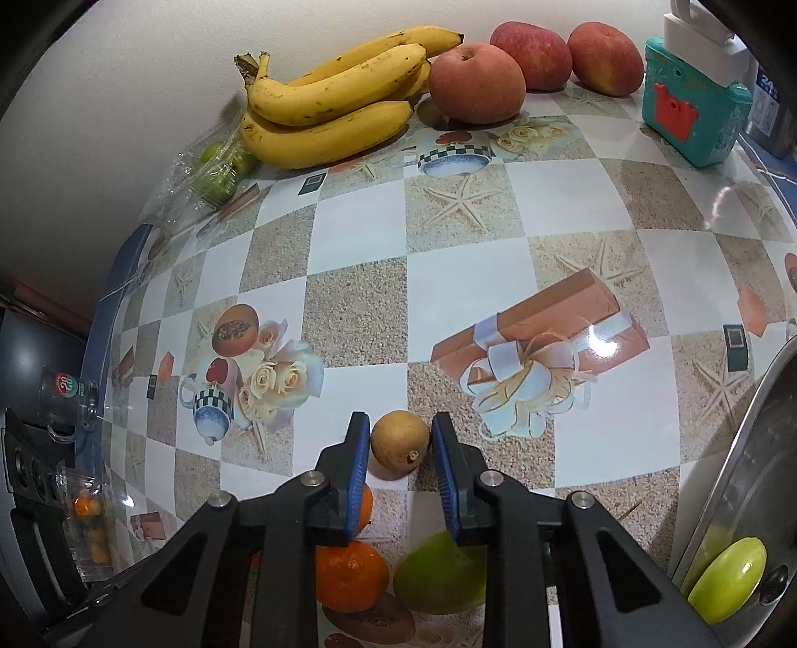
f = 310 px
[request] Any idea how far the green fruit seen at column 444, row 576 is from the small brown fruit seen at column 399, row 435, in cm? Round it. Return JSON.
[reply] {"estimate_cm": 6}
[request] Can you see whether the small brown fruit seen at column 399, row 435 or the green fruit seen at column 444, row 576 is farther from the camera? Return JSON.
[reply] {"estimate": "small brown fruit"}
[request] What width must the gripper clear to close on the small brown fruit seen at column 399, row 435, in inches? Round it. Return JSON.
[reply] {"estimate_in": 1}
